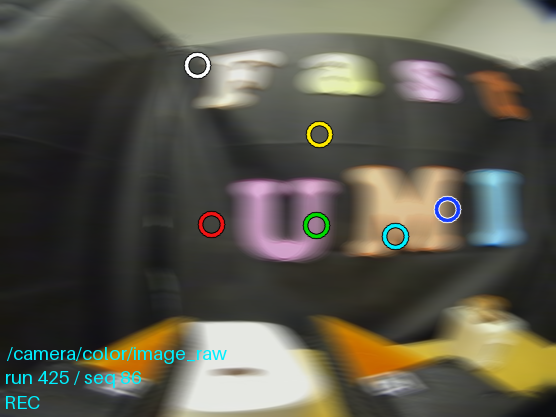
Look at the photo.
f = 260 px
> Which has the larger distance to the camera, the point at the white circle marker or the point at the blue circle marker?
The point at the white circle marker
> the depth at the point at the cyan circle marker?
74.3 cm
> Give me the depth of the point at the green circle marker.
80.2 cm
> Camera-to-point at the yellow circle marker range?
80.2 cm
